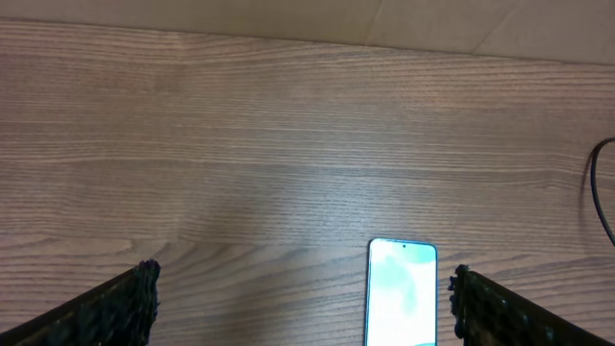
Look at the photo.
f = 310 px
Straight-line distance, the phone at column 403, row 292 to the point at column 151, row 15? Measure in mm. No need to be exact. Return JSON. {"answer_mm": 422}
What's the camera's distance to the point at column 397, row 149? Measure in mm. No need to be exact. Return JSON. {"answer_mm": 375}
Would you say the phone at column 403, row 292 or the point at column 78, row 315 is farther from the camera? Return JSON. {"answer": "phone at column 403, row 292"}
